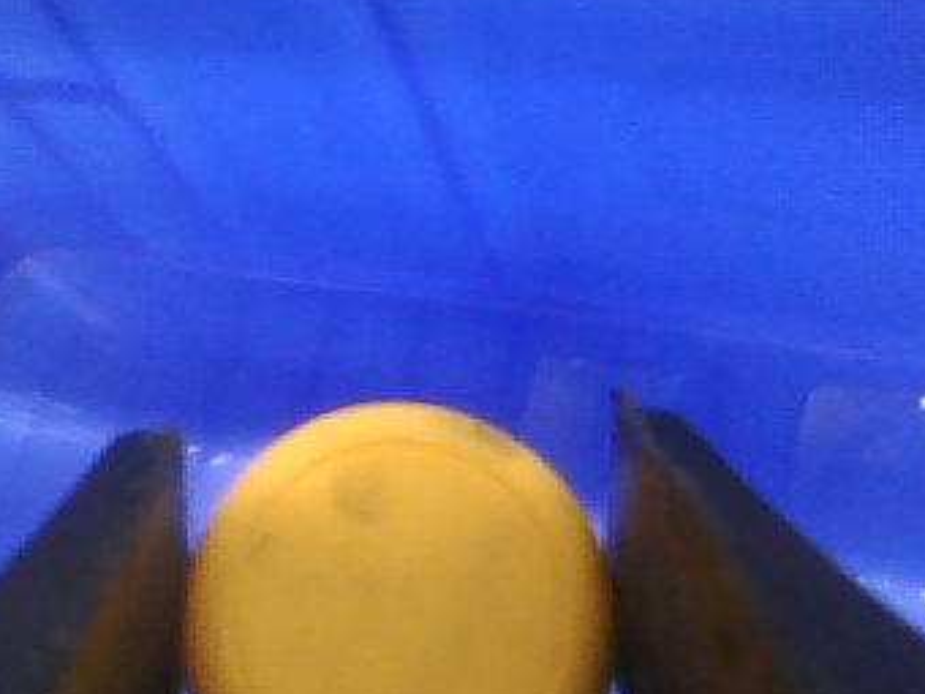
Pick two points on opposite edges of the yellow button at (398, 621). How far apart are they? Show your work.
True size ≈ 3.2 cm
Opposite edges: (189, 621), (608, 621)
Size in pixels = 608 − 189 = 419 px
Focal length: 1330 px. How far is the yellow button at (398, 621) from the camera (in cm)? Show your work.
Distance = focal length × true size ÷ size in pixels = 1330 × 3.2 ÷ 419 = 10.2 cm
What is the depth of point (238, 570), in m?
0.104
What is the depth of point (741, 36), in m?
0.186
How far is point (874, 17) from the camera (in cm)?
17.6
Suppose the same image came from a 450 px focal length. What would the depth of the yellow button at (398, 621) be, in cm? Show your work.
Distance = focal length × true size ÷ size in pixels = 450 × 3.2 ÷ 419 = 3.4 cm
